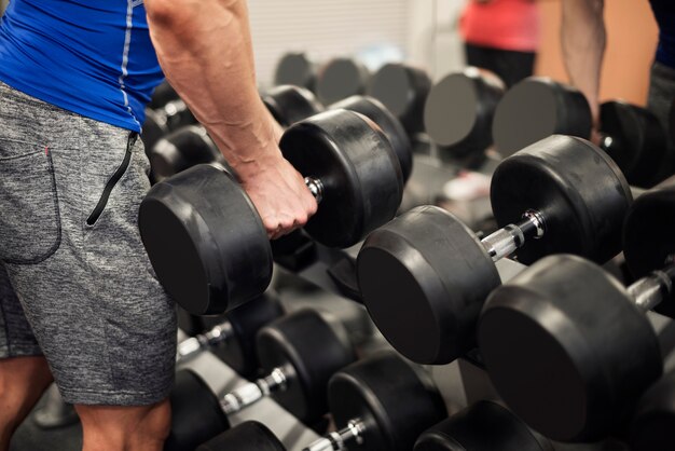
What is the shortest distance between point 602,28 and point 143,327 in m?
1.25

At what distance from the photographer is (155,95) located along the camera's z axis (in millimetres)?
2504

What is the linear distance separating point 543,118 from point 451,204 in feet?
2.58

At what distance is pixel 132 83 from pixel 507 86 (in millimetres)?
1804

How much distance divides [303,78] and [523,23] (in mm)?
844

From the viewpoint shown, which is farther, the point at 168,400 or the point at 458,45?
the point at 458,45

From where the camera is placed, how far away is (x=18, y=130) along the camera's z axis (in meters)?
0.98

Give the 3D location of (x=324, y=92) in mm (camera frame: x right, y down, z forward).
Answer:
(-49, -483, 2467)

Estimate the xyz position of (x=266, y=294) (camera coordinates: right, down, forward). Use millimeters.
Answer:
(-166, 161, 1602)

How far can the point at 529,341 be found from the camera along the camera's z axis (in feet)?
2.35

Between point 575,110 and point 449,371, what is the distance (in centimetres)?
66

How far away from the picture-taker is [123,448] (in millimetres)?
1076

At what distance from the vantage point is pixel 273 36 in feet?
12.9

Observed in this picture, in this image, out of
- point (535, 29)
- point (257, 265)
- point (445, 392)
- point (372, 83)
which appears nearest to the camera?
point (257, 265)

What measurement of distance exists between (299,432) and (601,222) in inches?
31.3

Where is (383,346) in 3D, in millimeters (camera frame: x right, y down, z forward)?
(129, 341, 1913)

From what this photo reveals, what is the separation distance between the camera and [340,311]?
80.9 inches

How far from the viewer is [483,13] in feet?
8.43

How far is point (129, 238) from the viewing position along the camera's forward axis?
1011 mm

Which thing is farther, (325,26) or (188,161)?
(325,26)

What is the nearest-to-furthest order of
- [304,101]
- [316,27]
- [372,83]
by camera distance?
[304,101] → [372,83] → [316,27]

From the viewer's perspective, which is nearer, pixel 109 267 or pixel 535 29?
pixel 109 267

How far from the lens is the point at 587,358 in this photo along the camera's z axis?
2.25 ft
